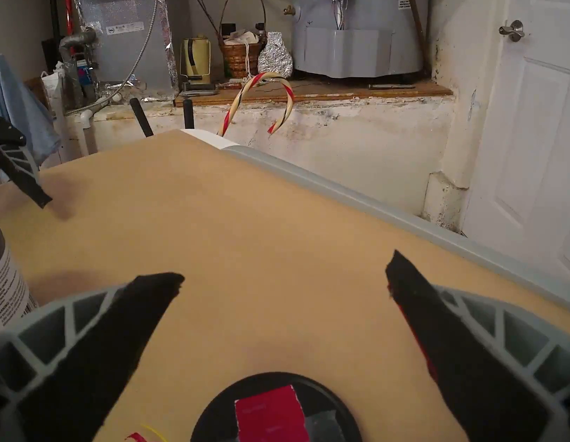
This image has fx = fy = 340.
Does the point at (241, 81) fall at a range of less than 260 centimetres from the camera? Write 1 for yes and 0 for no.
1
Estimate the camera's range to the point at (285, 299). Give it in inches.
Looks like 8.5 inches.
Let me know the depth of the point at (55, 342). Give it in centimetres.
Depth: 6.8 centimetres.
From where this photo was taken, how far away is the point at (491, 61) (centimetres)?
It's about 110.7 centimetres away.
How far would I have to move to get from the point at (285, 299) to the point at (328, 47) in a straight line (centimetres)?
Somewhere around 131.8 centimetres.
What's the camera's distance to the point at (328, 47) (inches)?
Roughly 50.8 inches from the viewpoint.
